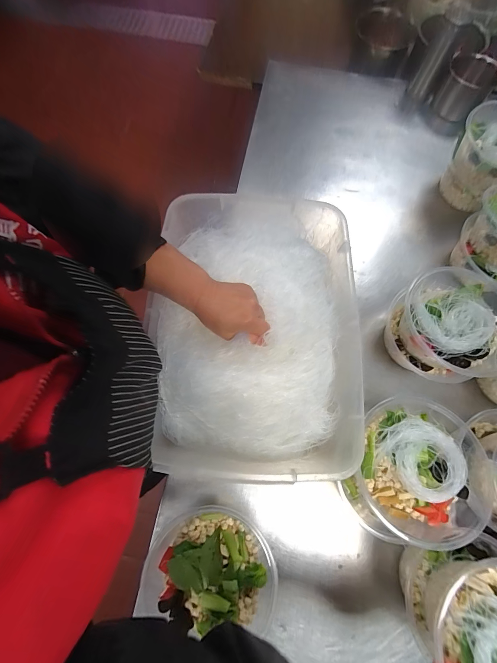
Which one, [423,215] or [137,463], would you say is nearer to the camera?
[137,463]

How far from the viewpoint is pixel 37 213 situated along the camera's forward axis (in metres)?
0.245

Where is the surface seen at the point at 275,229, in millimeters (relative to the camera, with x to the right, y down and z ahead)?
(47, -176, 491)

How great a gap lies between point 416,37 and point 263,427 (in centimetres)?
100.0

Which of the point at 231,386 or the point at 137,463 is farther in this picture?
the point at 231,386

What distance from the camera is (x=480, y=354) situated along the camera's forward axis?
395mm

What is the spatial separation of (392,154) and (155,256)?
63.8 centimetres

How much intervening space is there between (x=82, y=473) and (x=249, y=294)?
25.3 centimetres

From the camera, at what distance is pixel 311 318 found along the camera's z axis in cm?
39.6

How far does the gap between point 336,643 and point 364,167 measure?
0.854 metres

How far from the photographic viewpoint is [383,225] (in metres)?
0.595

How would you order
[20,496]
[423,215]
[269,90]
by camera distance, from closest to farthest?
[20,496] → [423,215] → [269,90]

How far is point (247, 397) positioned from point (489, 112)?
0.681m

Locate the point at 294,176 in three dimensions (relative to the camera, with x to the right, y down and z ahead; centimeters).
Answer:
(10.4, -34.9, 63.8)

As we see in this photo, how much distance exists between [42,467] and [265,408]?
243 mm

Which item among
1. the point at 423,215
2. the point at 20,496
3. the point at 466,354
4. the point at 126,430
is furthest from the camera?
the point at 423,215

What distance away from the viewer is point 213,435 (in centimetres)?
39.5

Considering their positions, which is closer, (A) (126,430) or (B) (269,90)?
(A) (126,430)

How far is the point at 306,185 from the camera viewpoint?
62.4 centimetres

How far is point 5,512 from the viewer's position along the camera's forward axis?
0.165 metres

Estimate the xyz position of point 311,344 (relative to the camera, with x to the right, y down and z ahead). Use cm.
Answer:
(8.6, 1.7, 38.3)

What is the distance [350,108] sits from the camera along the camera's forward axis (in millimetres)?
692

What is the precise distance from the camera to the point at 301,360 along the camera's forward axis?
1.247ft
